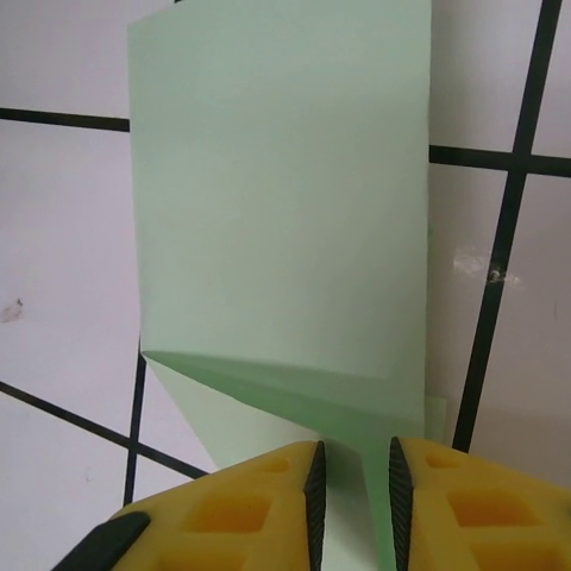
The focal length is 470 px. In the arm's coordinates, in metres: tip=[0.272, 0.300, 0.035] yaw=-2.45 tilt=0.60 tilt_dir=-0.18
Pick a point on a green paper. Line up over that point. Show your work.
Green paper: pixel (281, 113)
Going straight down, the gripper lands at: (388, 436)
Offset right in the image ≈ -0.028 m
Offset up in the image ≈ 0.080 m
Image right, in the arm's axes = (cos(yaw), sin(yaw)) = (cos(-2.45), sin(-2.45)) = (-0.770, -0.638)
Image up, in the arm's axes = (-sin(yaw), cos(yaw)) = (0.638, -0.770)
Move = offset right · image right + offset up · image up = -0.028 · (-0.770, -0.638) + 0.080 · (0.638, -0.770) = (0.073, -0.044) m
Target = tip + move = (0.272, 0.300) + (0.073, -0.044) = (0.345, 0.256) m
Distance to move = √(0.073² + (-0.044)²) = 0.085 m
Already lined up (within 0.02 m)? 0.085 ≥ 0.02, so no
